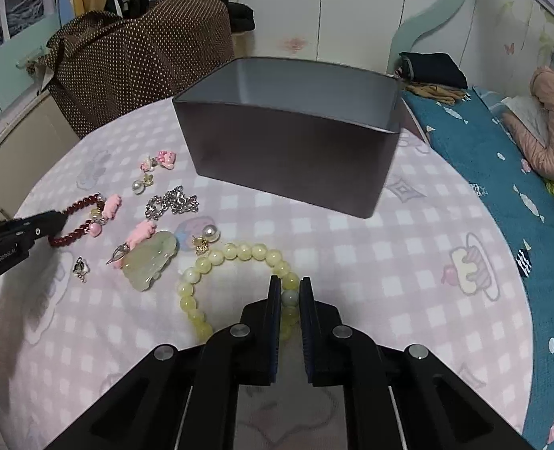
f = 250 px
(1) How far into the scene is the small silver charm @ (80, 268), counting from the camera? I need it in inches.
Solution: 5.7
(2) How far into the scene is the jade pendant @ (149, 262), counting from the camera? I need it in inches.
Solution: 5.5
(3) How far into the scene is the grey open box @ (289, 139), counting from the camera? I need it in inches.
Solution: 5.1
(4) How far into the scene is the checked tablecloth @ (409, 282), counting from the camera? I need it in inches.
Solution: 5.1
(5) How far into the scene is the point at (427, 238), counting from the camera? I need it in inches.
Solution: 5.7
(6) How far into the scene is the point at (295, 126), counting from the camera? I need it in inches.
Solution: 4.8
